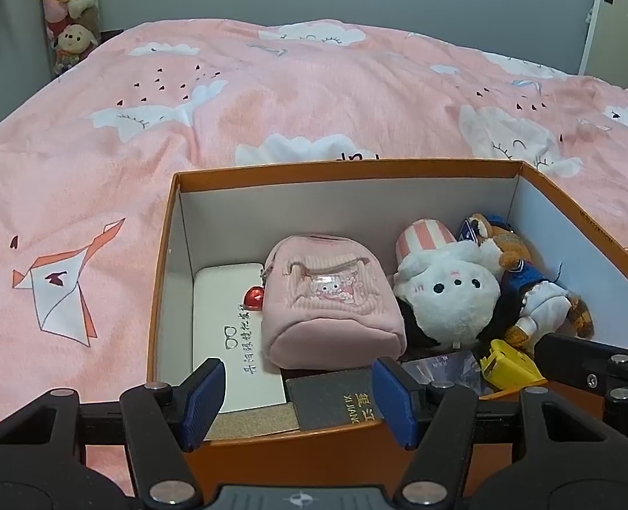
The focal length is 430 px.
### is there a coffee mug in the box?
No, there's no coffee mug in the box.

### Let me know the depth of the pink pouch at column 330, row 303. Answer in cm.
27.1 cm

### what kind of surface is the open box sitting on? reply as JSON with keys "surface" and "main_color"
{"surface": "bed", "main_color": "pink"}

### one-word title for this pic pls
Keepsakes

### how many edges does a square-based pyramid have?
8 edges

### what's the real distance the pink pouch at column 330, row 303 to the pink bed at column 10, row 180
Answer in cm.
41.5 cm

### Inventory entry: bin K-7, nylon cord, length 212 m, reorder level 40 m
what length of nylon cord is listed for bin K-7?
212 m

